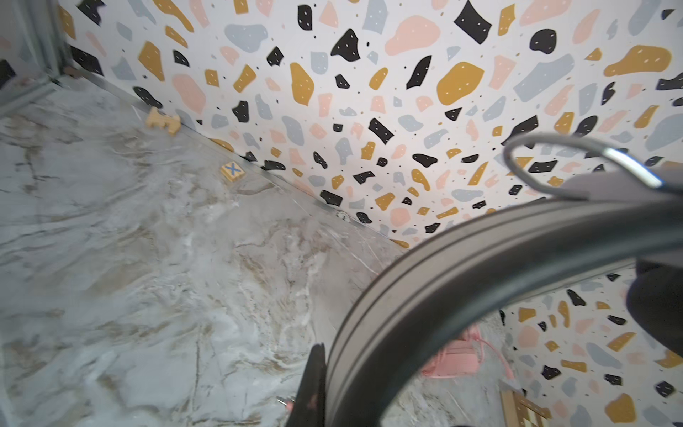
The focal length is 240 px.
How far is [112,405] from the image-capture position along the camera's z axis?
0.813 ft

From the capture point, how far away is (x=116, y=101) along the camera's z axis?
41.0 cm

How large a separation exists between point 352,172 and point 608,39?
1.337 feet

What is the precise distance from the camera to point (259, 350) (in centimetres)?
34.3

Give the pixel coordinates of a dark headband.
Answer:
[425, 288]

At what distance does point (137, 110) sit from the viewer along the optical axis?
422 millimetres

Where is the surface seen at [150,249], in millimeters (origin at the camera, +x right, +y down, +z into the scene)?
(-259, 31, 333)

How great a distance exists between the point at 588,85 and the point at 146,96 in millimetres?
740

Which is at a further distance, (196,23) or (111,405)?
(196,23)

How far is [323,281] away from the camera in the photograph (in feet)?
1.496

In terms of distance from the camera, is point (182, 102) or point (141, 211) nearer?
point (141, 211)

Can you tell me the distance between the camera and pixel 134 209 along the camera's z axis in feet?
1.135

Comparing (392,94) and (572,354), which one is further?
(572,354)

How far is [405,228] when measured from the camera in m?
0.631

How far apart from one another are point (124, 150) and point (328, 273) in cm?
38.8

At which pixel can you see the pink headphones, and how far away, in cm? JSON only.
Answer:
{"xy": [453, 360], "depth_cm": 42.1}

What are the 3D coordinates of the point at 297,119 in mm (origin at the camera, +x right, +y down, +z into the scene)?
(-74, -184, 450)

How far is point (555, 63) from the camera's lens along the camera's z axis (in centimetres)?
34.9

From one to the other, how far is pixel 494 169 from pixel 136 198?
2.067ft
